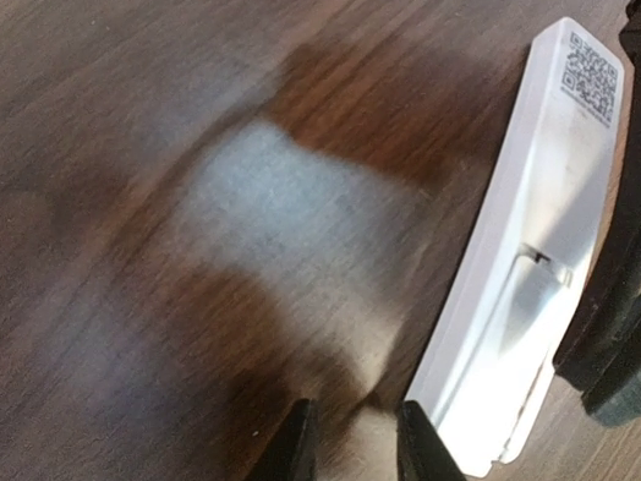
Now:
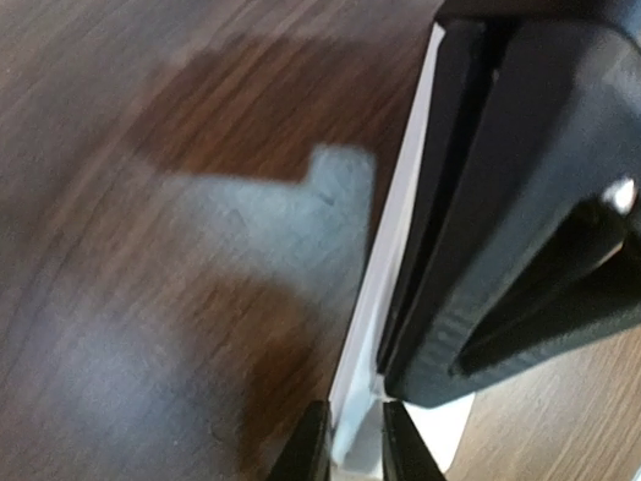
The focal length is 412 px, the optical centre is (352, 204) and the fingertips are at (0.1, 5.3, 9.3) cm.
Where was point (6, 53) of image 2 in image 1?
[92, 4]
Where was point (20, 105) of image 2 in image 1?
[107, 60]
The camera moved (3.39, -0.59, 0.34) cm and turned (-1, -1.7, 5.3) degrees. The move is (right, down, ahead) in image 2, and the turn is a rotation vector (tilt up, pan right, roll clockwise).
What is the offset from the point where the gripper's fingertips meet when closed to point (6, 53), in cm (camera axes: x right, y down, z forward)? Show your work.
In image 1: (92, 4)
Lens distortion: too large to triangulate
Depth ≈ 10.2 cm
Right of the camera ≈ -12.1 cm
Down from the camera ≈ -5.3 cm
From the fingertips = (right, down, depth) - fingertips = (-12.1, -5.3, 10.2) - (0.1, 5.3, 9.3) = (-12.2, -10.6, 0.9) cm
Between the fingers? no
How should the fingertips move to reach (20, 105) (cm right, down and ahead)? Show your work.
In image 1: (107, 60)
Lens distortion: too large to triangulate
Depth ≈ 10.2 cm
Right of the camera ≈ -10.9 cm
Down from the camera ≈ -3.2 cm
From the fingertips = (right, down, depth) - fingertips = (-10.9, -3.2, 10.2) - (0.1, 5.3, 9.3) = (-11.0, -8.5, 0.9) cm
Between the fingers? no
